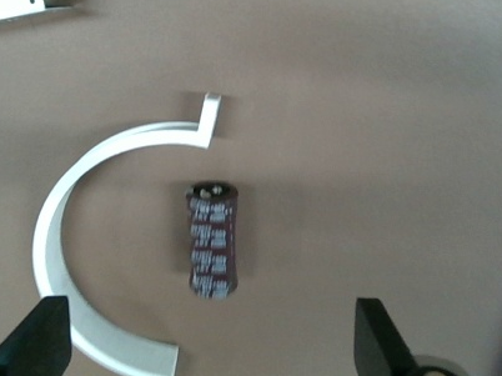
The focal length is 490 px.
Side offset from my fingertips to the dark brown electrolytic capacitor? The sideways correction needed to align the end effector with the dark brown electrolytic capacitor is 0.6cm left.
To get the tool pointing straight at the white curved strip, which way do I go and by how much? Aiming the tool tip at the white curved strip without moving forward requires 5.3cm left and 8.8cm down.
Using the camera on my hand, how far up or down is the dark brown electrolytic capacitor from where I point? In the gripper frame, the vertical correction needed to align with the dark brown electrolytic capacitor is 2.1cm up.
